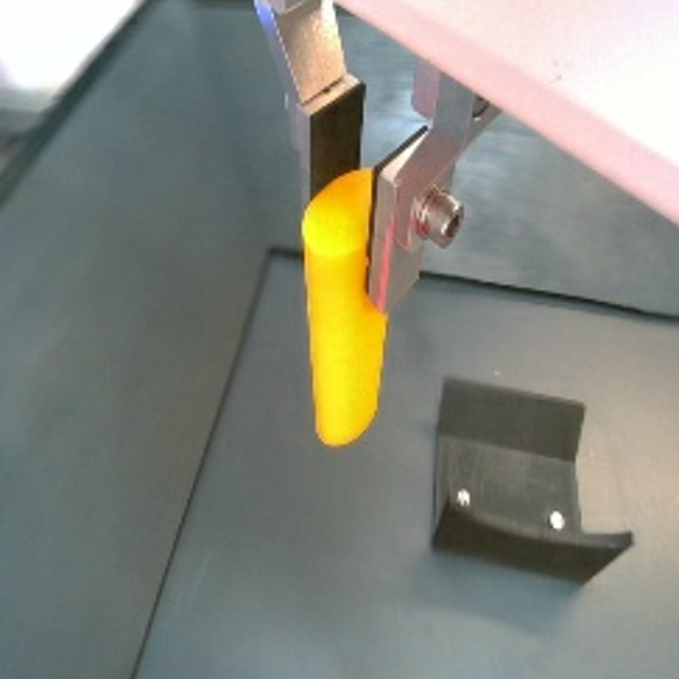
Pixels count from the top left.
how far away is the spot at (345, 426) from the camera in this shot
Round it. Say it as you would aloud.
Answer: Twenty centimetres.
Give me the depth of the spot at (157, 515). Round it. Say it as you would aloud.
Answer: Thirty-five centimetres.
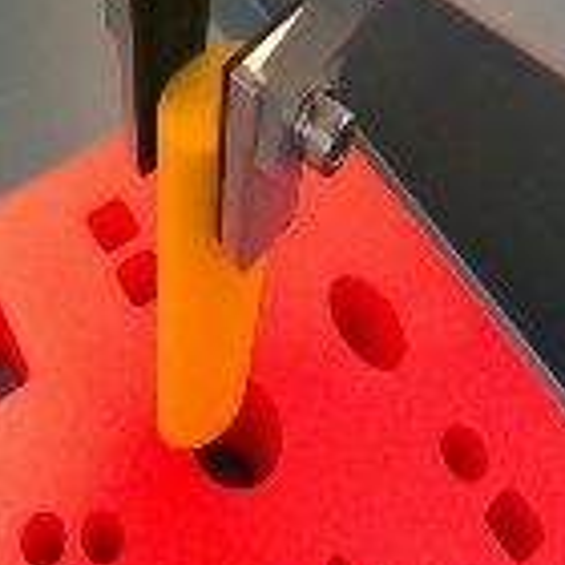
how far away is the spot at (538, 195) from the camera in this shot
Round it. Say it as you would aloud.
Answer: Thirty-three centimetres.
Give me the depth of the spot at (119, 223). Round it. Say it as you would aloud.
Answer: Twenty-eight centimetres.
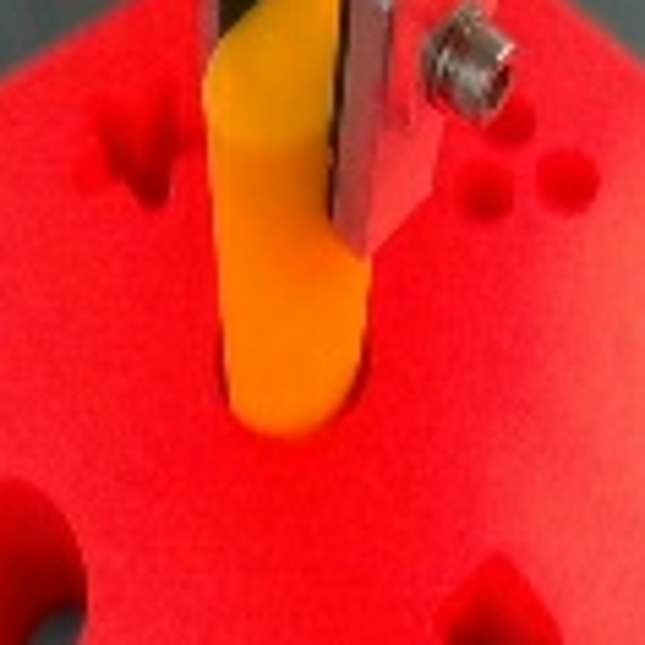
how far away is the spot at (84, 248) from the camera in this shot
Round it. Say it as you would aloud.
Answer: Twenty-one centimetres.
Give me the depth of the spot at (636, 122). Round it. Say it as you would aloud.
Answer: Twenty-two centimetres.
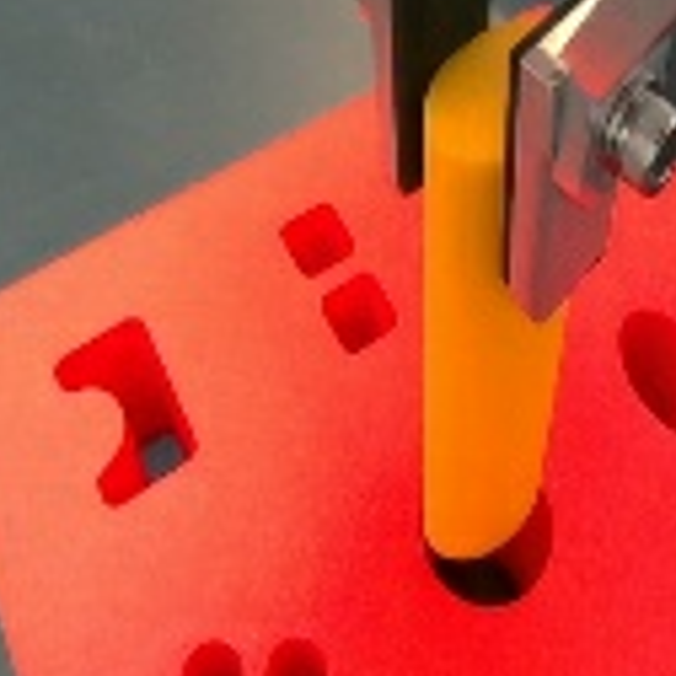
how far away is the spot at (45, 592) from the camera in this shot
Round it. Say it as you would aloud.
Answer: Twenty-two centimetres.
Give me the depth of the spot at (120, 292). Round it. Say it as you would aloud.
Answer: Twenty-six centimetres.
